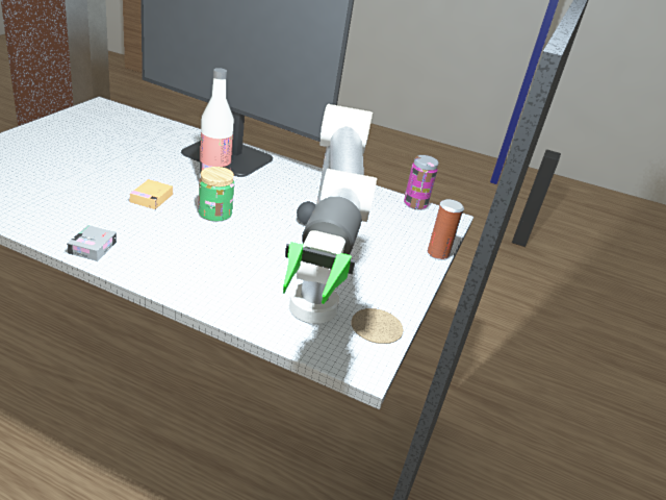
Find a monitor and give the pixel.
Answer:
[258, 57]

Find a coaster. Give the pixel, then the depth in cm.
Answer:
[377, 326], 117.5 cm

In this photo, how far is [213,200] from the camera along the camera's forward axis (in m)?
1.373

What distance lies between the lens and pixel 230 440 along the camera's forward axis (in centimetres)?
179.5

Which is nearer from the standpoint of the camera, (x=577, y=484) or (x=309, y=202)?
(x=309, y=202)

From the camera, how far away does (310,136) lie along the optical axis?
1.547 meters

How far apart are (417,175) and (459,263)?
4.396 ft

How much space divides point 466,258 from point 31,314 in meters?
1.854

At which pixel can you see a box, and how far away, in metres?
(92, 243), 1.216 metres

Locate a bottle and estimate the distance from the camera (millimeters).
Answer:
(216, 126), 1422 millimeters

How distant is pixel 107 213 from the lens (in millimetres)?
1370

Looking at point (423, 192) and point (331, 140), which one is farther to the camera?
point (423, 192)

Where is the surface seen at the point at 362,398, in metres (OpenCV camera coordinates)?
(0.051, 0.253, 1.045)

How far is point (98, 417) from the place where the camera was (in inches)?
70.26

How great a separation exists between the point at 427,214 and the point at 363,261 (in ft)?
1.042

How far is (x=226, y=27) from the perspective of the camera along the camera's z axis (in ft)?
5.001

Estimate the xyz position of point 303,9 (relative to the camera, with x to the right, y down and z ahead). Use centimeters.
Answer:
(-6.8, -55.5, 140.9)

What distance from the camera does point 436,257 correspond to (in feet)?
4.635

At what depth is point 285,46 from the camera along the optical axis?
4.823 feet

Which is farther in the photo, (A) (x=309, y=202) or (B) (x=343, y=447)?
(B) (x=343, y=447)

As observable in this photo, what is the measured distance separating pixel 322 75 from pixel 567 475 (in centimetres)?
139.7
